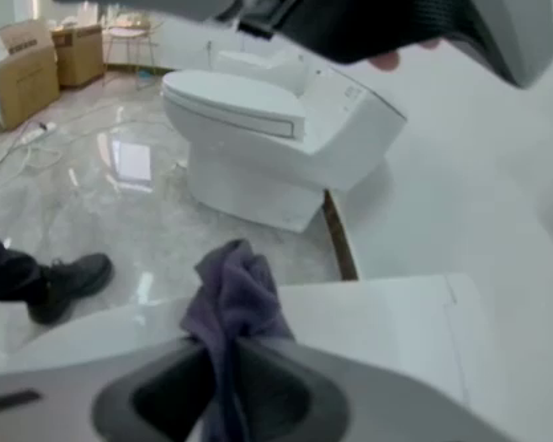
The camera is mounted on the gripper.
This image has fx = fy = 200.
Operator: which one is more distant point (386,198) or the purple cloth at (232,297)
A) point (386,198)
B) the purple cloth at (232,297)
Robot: A
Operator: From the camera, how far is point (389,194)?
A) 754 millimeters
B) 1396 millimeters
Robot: A
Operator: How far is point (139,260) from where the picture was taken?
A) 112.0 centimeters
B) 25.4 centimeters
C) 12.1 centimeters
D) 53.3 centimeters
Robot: D
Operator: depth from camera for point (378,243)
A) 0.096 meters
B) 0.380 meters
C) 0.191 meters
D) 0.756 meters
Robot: D
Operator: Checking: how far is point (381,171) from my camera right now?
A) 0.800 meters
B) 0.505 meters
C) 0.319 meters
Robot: A
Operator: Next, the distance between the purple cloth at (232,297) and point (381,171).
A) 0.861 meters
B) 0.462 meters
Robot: A
